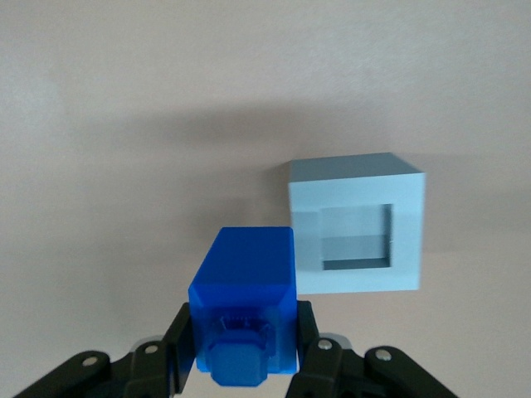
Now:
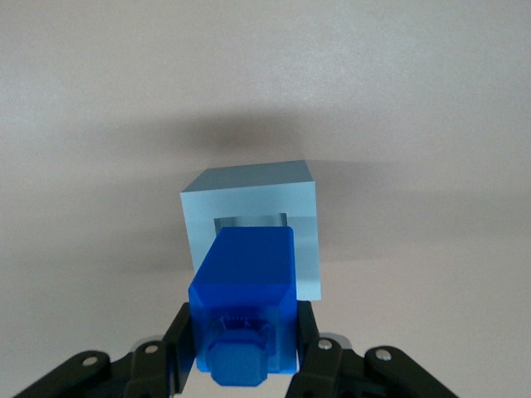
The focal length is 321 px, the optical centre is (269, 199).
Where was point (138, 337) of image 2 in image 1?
hidden
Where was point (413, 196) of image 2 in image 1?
[498, 190]
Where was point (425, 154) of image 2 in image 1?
[514, 147]
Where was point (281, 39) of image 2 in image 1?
[376, 31]
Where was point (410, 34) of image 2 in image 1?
[511, 23]
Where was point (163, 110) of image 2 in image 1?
[252, 102]
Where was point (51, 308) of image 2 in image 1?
[129, 294]
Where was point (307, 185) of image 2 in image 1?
[415, 176]
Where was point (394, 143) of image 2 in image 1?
[483, 136]
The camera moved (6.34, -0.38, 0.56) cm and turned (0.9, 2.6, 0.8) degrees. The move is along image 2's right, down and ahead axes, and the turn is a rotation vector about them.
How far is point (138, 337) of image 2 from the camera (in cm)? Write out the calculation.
In image 1: hidden, so can't triangulate
Depth by eye ≈ 34.7 cm
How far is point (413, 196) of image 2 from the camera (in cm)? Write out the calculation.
In image 1: (498, 190)
Lens distortion: small
Without the rotation = (498, 190) rotated by (-0.9, -2.6, -0.8) degrees = (477, 192)
Disparity in x = 477 - 413 = 64 px
Pixels from centre = 477 - 269 = 208 px
Depth = (focal length · move right - pixels from centre · move ahead) / disparity = (321 · 6.34 - 208 · 0.56) / 64 = (2035.14 - 116.48) / 64 = 1918.66 / 64 = 30.0 cm
